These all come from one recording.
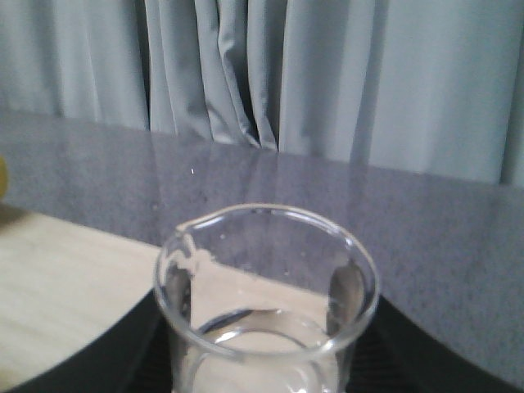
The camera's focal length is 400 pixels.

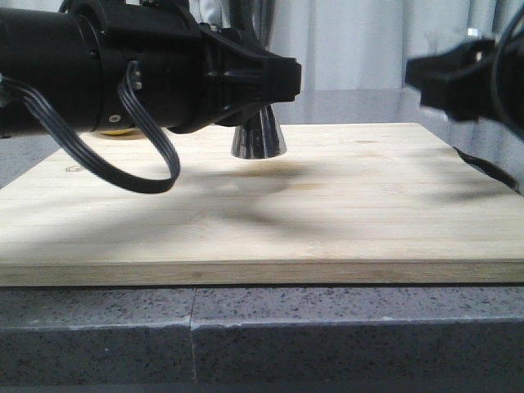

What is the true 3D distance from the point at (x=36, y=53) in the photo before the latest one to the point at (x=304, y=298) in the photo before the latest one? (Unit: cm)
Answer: 76.5 centimeters
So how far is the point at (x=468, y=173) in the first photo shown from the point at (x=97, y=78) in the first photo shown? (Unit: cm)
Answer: 57.9 centimeters
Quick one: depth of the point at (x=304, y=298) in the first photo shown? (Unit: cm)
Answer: 11.7 centimeters
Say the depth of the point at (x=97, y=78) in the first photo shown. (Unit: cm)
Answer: 66.9 centimeters
